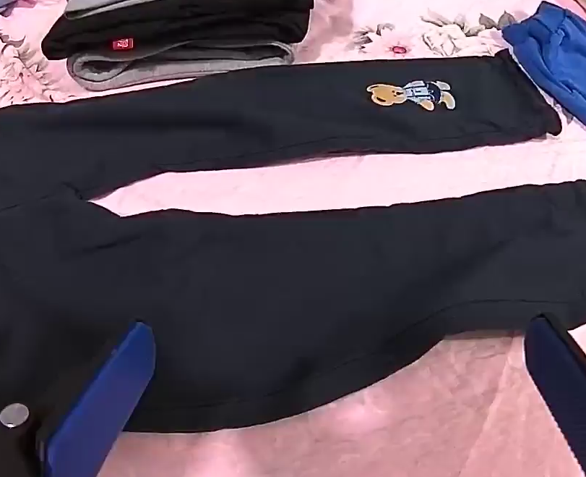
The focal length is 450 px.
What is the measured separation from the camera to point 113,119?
1.254ft

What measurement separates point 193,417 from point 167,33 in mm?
328

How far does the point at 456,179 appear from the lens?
334 millimetres

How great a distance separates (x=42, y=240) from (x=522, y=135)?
40.9cm

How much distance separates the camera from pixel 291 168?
0.351 meters

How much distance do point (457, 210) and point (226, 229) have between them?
0.164 meters

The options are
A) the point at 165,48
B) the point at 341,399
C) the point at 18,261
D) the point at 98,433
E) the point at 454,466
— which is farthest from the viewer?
the point at 165,48

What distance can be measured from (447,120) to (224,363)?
270mm

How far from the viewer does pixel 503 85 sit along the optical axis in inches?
14.92

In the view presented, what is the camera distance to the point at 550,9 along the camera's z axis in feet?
1.393

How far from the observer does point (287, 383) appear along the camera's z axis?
236 millimetres

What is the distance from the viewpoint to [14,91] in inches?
17.85

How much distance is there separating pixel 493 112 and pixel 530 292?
0.196m

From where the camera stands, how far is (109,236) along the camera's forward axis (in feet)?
0.998

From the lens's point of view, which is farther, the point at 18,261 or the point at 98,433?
the point at 18,261

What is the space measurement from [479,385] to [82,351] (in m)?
0.237

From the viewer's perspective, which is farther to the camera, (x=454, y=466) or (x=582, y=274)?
(x=582, y=274)

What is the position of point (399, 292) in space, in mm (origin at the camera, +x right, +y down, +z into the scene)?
(66, 34, 270)

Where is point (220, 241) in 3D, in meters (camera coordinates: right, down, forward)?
(-0.049, 0.002, 0.299)

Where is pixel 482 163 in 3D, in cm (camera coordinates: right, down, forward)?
(15.7, -6.1, 34.3)

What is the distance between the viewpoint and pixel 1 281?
285 mm

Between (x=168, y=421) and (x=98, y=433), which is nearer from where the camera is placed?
(x=98, y=433)

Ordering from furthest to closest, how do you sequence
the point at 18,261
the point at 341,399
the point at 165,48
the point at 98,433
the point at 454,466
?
the point at 165,48, the point at 18,261, the point at 341,399, the point at 454,466, the point at 98,433
